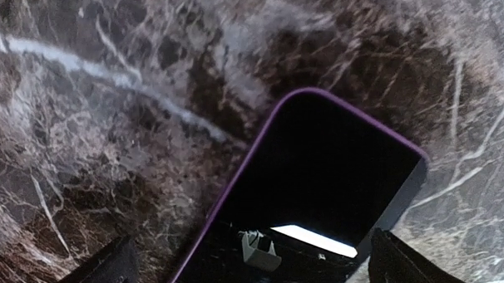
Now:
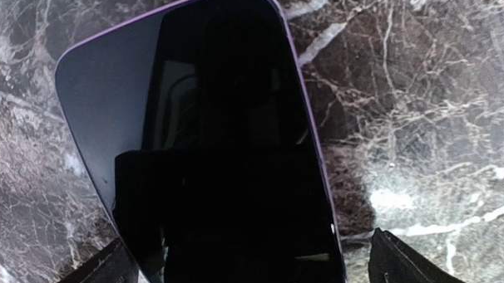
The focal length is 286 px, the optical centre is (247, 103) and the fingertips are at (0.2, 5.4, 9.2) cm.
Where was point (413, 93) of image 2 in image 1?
[486, 209]
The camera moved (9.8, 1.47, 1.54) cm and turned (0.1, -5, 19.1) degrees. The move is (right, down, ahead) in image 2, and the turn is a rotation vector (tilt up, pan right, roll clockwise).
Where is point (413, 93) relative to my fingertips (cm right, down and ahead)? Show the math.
Same point in image 1: (486, 209)
Lens distortion: too large to triangulate
Depth by eye ~ 8.3 cm
Right of the camera ~ 5.5 cm
Down from the camera ~ -0.3 cm
From the fingertips = (right, down, depth) - fingertips = (5.5, -0.3, 8.3) - (0.2, 5.4, 9.2) = (5.3, -5.7, -0.9) cm
Would closing now pinch that exact spot? no
